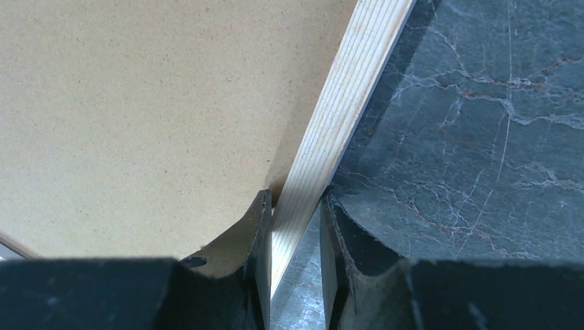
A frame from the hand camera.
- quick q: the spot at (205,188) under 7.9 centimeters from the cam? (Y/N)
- N
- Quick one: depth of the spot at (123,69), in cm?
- 15.4 centimeters
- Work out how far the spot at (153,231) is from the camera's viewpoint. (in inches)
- 7.6 inches
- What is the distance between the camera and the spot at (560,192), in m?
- 0.120 meters
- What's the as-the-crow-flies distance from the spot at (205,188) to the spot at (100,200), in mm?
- 74 millimeters
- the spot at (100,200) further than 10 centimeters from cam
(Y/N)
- Y
